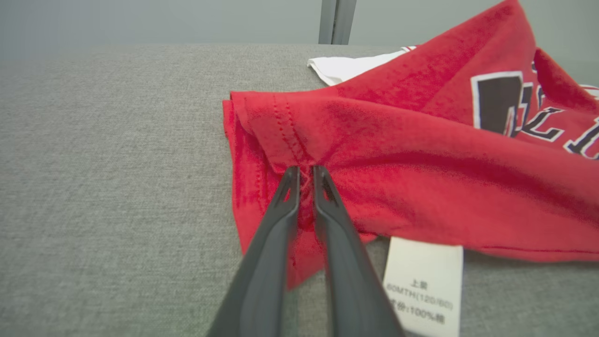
Estimate the distance from the camera to pixel (71,65). Roughly is fine. Spell it out.
Answer: twenty-one centimetres
Of pixel (230,18) and pixel (242,142), which is a longer way from the camera?
Answer: pixel (230,18)
Find the depth of pixel (173,16). Roughly is fine. Spell it out.
Answer: forty-seven centimetres
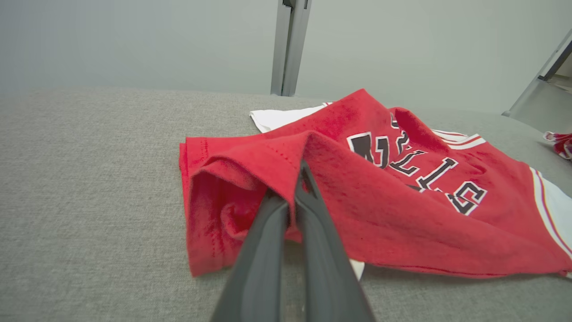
Estimate the distance from the camera to pixel (77,165). Roughly is fine. Spell it out.
Answer: eighteen centimetres
Of pixel (53,30) and pixel (85,245), which is a longer way from the camera?
Answer: pixel (53,30)
Find the depth of pixel (168,222). Roughly is fine. Spell it out.
Answer: fifteen centimetres
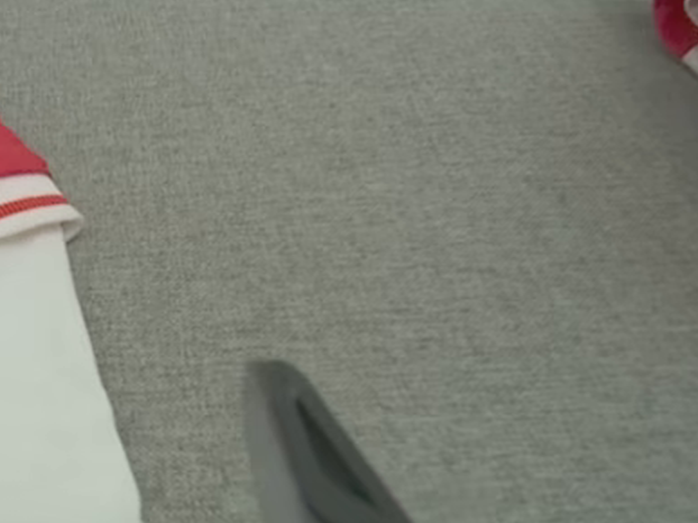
Estimate the distance from the camera to pixel (408,4). Roughly is fine. Spell it out.
Answer: twenty-eight centimetres
Of pixel (128,155) and pixel (296,312), which is a longer way from the camera?
Answer: pixel (128,155)
Find the depth of pixel (505,397). Roughly is fine. Spell it out.
Answer: seventeen centimetres
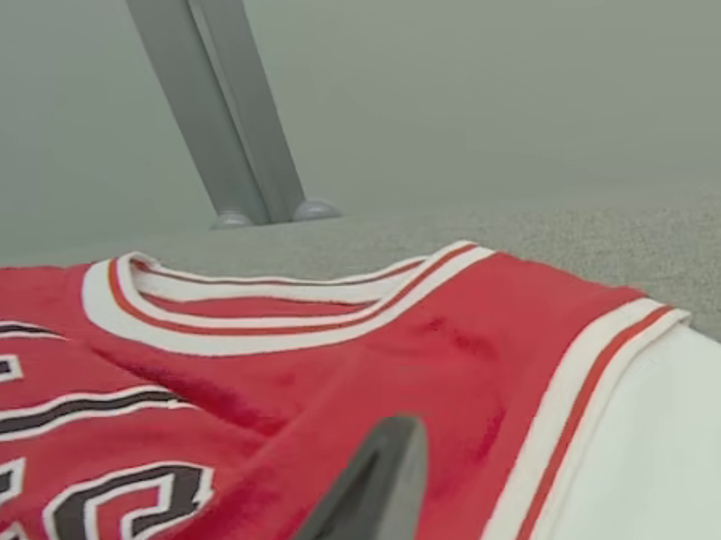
Estimate the distance from the camera to pixel (256,532). Roughly is fine. Spell it out.
Answer: nineteen centimetres
Of pixel (382,451) and pixel (518,360), which is a longer way from the camera?
Answer: pixel (518,360)
Find the depth of pixel (151,130). Roughly is fine. Spell it out.
Answer: sixty-seven centimetres
